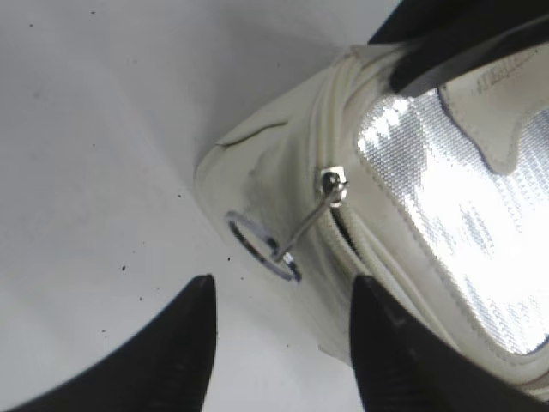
(1) Does the camera see the point at (170, 85) at a greater distance than the point at (184, 384)? Answer yes or no.
Solution: yes
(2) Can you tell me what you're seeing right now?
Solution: A cream-coloured zippered pouch or bag with a metal zipper pull and a silvery panel rests on a pale grey speckled surface, with dark gripper fingers in view.
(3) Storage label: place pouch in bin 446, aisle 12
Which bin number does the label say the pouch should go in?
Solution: Bin 446
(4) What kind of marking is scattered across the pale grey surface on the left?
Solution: Small dark specks
(5) I want to know how far the zipper located at (330, 184) is from the camera.
Solution: ~12.1 cm
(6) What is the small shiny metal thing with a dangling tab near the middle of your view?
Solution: A zipper pull
(7) Taking depth into account, what's the distance between the zipper located at (330, 184) and the point at (184, 384)?
Solution: ~6.4 cm
